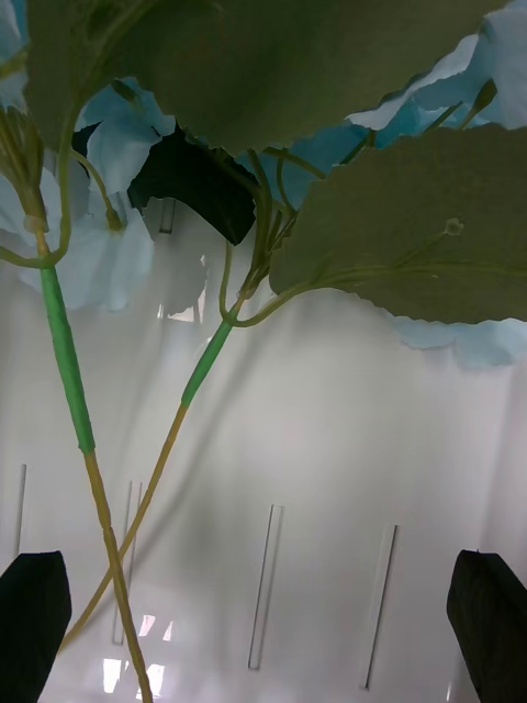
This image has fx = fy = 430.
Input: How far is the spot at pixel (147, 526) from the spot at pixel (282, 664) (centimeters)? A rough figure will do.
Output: 8 cm
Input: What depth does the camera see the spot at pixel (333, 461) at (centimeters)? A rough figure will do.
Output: 18 cm
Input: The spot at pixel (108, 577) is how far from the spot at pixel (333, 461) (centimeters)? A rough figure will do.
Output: 11 cm
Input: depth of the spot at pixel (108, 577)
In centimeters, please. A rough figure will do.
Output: 18 cm
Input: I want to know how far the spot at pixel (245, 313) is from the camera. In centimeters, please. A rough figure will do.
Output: 17 cm
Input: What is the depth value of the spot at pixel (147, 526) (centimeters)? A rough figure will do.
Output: 18 cm
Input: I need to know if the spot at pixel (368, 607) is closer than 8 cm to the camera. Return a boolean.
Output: false
